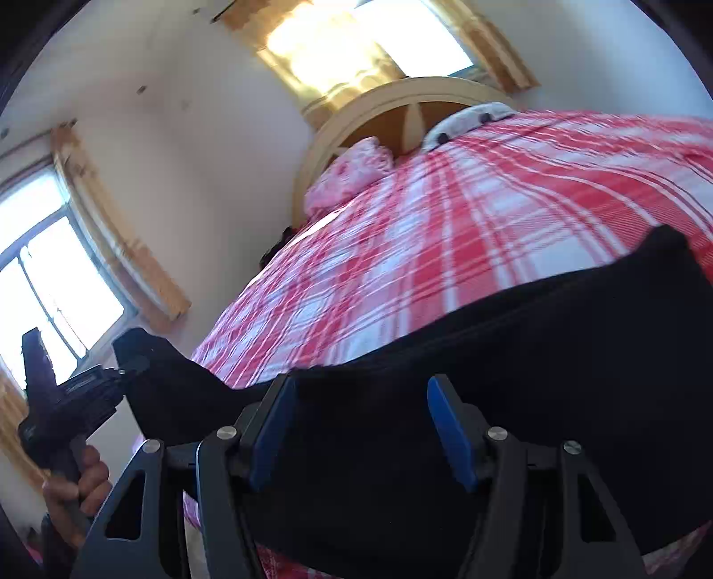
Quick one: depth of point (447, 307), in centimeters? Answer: 18.6 centimeters
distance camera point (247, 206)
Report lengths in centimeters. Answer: 206.4 centimeters
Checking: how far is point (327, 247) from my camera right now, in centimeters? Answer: 65.6 centimeters
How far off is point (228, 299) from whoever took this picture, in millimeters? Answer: 1859 millimeters
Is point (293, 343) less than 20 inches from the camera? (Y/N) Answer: Y
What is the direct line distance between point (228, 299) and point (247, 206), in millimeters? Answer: 813 millimeters
